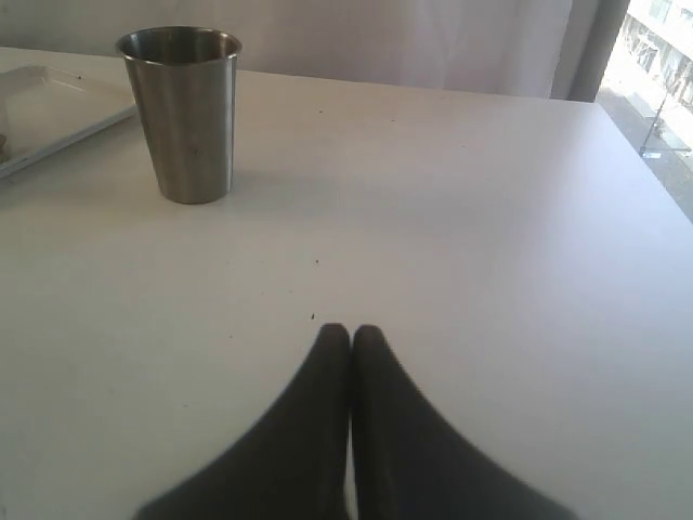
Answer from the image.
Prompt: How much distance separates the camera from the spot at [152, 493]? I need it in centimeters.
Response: 25.6 centimeters

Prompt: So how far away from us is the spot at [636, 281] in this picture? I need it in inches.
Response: 15.9 inches

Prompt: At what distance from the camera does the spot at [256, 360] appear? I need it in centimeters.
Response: 32.8 centimeters

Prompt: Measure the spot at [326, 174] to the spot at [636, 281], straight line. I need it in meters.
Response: 0.278 meters

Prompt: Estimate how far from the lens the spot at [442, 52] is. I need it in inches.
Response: 28.0 inches

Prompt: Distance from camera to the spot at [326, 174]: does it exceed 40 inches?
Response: no

